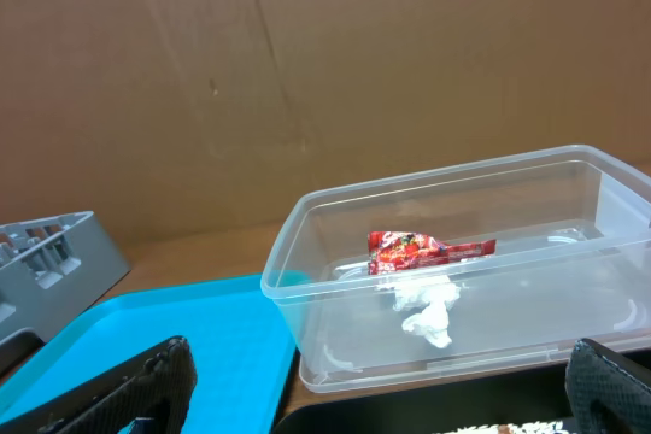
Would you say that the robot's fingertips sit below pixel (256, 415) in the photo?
No

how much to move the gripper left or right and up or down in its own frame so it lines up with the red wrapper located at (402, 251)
Right 2 centimeters / down 14 centimeters

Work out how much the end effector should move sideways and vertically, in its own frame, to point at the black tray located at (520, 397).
Right 9 centimeters / down 14 centimeters

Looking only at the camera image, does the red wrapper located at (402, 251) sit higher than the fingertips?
Yes

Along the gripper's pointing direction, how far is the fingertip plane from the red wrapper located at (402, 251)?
Approx. 29 centimeters

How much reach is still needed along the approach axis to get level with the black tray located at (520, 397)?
Approx. 11 centimeters

